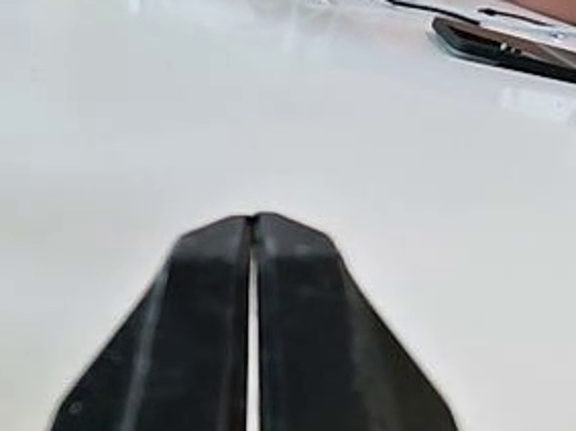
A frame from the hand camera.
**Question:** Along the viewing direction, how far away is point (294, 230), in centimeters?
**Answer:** 8

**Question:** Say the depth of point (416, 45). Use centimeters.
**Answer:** 51

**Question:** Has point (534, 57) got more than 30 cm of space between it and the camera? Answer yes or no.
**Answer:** yes

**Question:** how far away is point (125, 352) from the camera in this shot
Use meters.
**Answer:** 0.07

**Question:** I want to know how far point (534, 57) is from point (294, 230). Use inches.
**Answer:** 20

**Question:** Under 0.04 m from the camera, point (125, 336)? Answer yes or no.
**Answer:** no

